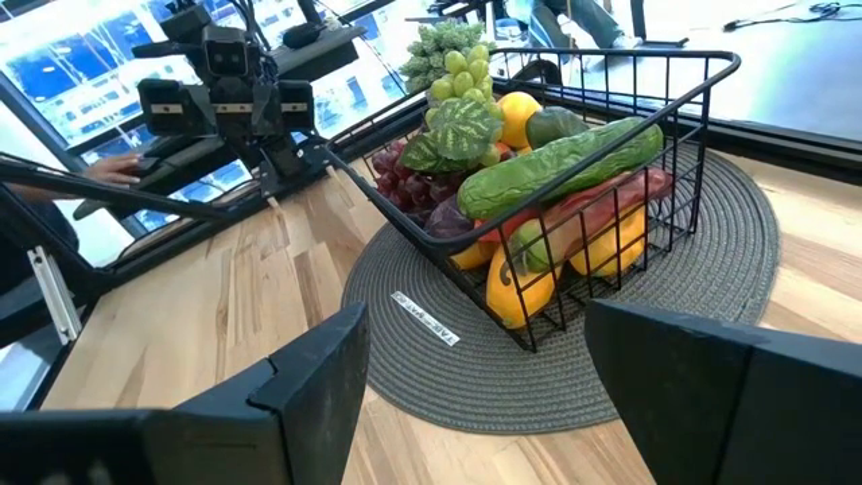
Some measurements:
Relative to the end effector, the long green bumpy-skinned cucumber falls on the right.
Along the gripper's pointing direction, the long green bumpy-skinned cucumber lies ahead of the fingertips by 166 mm.
